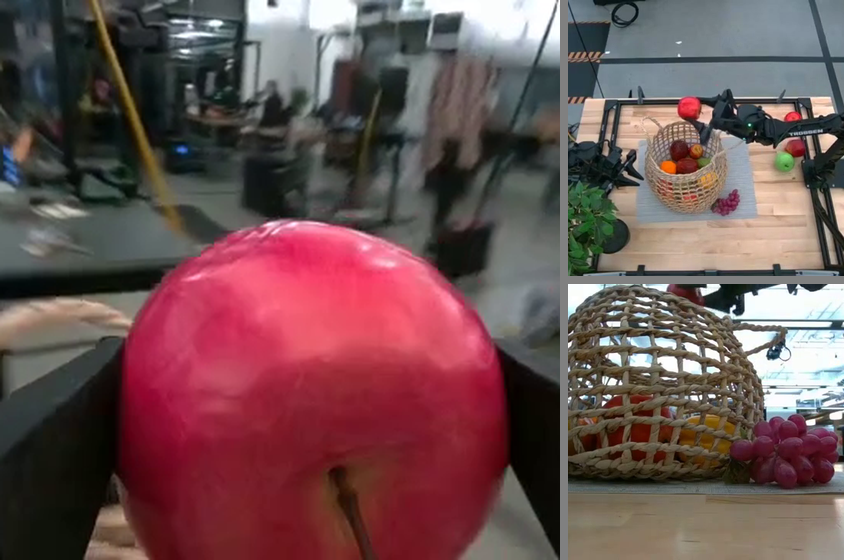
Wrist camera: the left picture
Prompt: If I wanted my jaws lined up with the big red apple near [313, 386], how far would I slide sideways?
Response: 0.3 centimeters left

